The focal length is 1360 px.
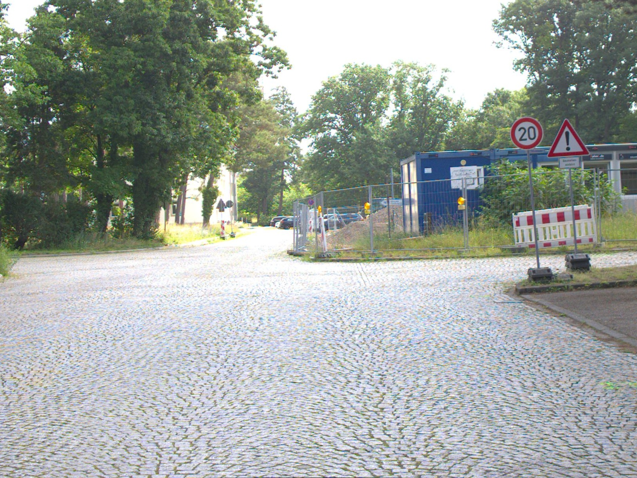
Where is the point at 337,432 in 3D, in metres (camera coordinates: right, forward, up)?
(0.13, 9.32, -1.31)

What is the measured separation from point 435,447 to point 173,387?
3733 millimetres

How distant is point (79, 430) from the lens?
31.7 feet

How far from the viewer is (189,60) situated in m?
70.0

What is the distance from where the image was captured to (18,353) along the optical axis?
14.8 meters

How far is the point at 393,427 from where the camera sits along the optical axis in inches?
376

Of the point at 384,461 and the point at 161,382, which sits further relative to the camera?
the point at 161,382

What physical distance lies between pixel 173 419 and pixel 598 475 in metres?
3.49

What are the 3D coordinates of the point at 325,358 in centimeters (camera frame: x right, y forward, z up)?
(7, 1399, -122)

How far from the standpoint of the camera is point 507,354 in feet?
47.4

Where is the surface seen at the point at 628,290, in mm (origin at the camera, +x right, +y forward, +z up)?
(5246, 23168, -876)

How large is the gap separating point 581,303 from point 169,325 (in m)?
6.76

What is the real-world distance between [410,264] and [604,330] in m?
17.7

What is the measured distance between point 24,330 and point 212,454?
10.1 m

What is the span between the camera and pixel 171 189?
253 ft

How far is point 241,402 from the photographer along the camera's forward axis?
1092 centimetres

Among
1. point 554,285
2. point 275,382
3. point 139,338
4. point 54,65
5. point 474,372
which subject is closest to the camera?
point 275,382

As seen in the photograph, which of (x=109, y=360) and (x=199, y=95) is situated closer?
(x=109, y=360)

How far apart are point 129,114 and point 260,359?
187 feet

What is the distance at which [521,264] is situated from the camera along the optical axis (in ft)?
104

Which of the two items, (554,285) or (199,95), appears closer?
(554,285)

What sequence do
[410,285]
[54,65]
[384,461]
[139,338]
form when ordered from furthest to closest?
[54,65], [410,285], [139,338], [384,461]

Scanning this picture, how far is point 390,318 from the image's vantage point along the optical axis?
18938mm
